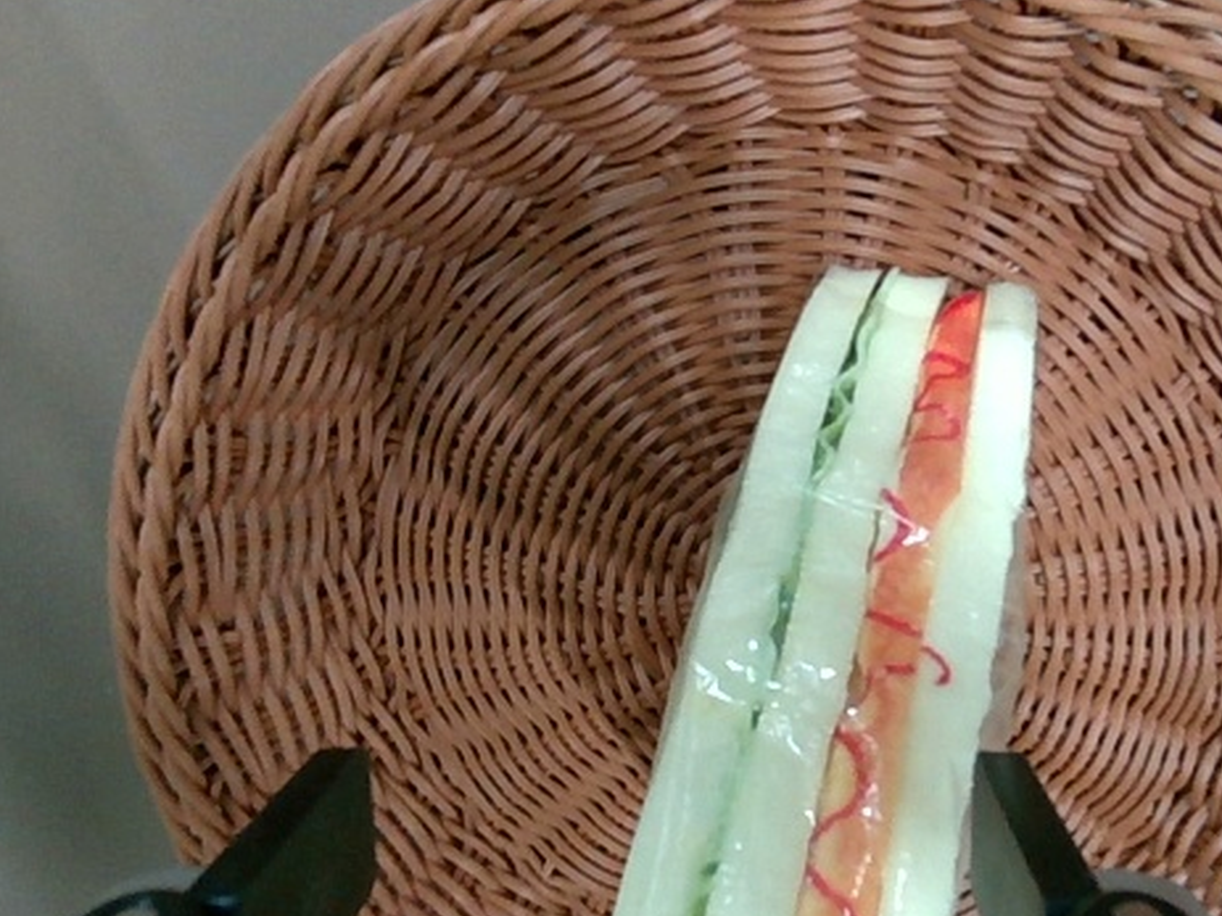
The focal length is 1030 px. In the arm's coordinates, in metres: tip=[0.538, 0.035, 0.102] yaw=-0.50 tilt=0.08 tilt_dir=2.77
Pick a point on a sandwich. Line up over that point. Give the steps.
Sandwich: at (856, 661)
Going straight down, the gripper lands at: (680, 766)
Gap right in the picture ~ 0.029 m
Gap up in the picture ~ 0.014 m
Picture right, in the arm's axes = (cos(yaw), sin(yaw)) = (cos(-0.50), sin(-0.50)) = (0.878, -0.479)
Picture up, in the arm's axes = (-sin(yaw), cos(yaw)) = (0.479, 0.878)
Move = gap right * picture right + gap up * picture up = 0.029 * (0.878, -0.479) + 0.014 * (0.479, 0.878) = (0.032, -0.002) m
New position = tip + move = (0.538, 0.035) + (0.032, -0.002) = (0.570, 0.033) m
Distance to move = sqrt(0.032**2 + (-0.002)**2) = 0.032 m
Lined up before moving (within 0.02 m)? 0.032 >= 0.02, so no
